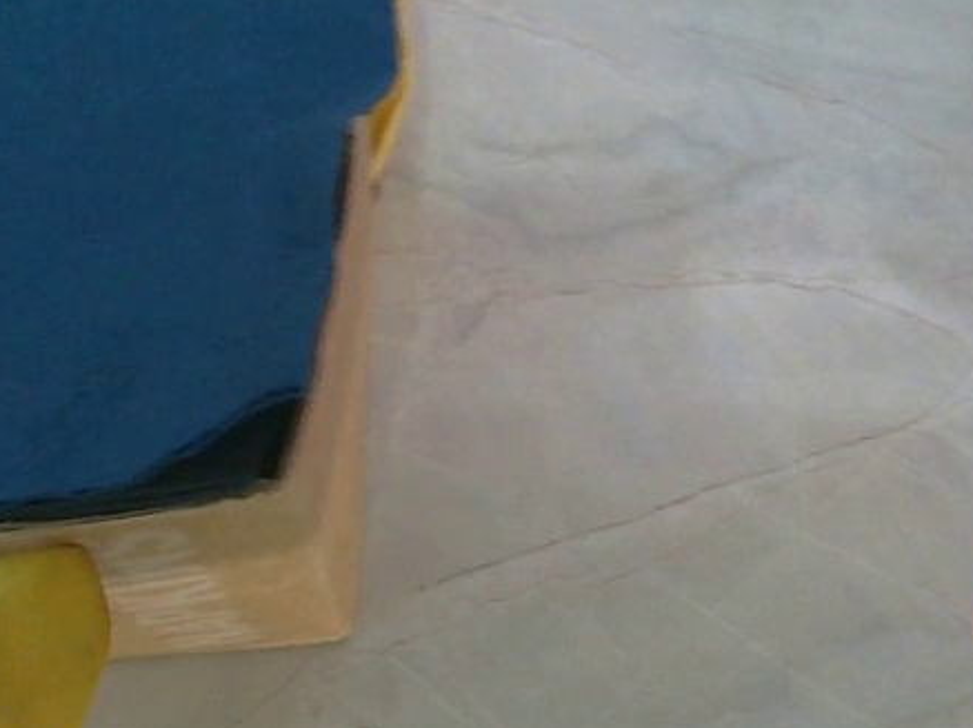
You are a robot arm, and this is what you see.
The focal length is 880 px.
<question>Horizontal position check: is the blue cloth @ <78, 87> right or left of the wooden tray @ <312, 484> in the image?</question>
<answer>Left</answer>
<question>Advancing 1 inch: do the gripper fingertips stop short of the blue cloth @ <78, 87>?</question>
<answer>Yes</answer>
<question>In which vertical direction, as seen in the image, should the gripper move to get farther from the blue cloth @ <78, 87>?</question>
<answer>Down</answer>
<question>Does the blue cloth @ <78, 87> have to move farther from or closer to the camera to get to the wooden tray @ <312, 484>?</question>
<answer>Closer</answer>
